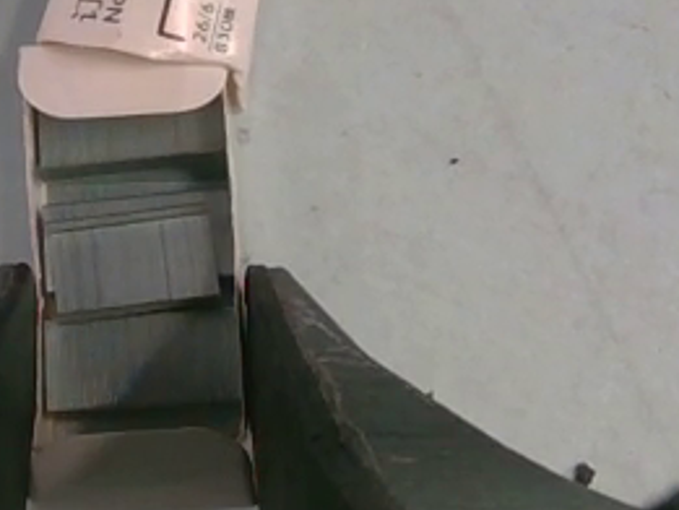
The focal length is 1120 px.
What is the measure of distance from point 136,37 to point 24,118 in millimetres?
19

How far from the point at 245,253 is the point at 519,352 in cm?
3.9

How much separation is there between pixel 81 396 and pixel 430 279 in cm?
5.1

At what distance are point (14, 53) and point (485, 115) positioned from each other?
7.1 cm

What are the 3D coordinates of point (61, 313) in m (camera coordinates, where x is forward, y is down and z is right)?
(0.145, 0.008, -0.037)

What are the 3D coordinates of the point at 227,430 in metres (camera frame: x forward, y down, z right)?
(0.145, 0.022, -0.015)

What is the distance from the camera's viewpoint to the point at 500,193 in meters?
0.164

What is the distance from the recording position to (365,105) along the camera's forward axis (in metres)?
0.166

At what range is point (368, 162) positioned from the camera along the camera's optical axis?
16.4 centimetres

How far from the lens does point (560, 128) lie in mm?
167

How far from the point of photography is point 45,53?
14.4 cm

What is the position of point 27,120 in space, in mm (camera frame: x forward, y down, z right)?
(146, -18, -42)

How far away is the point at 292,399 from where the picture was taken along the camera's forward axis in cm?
10.3

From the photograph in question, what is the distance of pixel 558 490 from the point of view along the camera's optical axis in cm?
8.2

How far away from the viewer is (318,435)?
9.2 cm

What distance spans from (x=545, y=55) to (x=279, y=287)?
60mm

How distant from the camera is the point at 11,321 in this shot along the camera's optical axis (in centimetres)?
12.0
